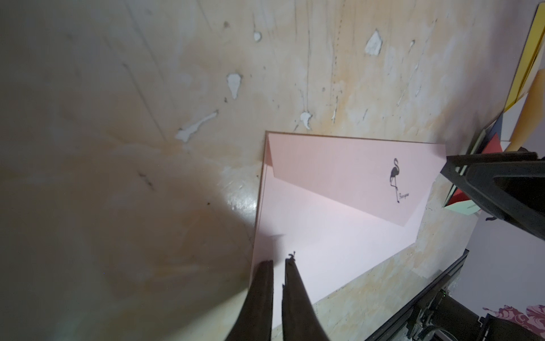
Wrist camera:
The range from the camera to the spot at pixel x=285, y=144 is 84 millimeters.
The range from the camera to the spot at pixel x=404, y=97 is 130 millimeters.
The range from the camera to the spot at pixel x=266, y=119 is 76 millimeters.
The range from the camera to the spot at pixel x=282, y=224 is 96 millimeters.
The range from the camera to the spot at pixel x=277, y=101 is 76 millimeters.
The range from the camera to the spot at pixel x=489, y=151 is 255 millimeters.
